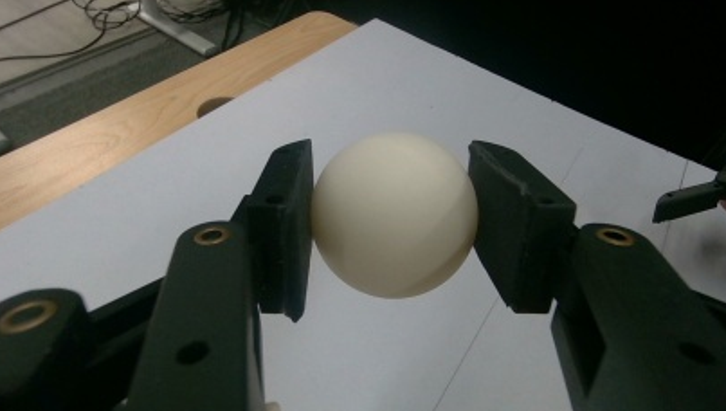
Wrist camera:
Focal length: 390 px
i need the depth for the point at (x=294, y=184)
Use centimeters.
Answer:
About 9.0 cm from the camera.
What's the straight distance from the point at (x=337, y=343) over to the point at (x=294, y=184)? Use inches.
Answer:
7.1 in or so.
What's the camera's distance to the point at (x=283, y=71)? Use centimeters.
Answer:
Its depth is about 42.8 cm.
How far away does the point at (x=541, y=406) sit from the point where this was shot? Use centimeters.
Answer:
About 23.3 cm from the camera.
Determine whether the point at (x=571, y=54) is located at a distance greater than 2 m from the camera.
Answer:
No
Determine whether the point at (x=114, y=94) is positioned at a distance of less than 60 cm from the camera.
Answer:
No
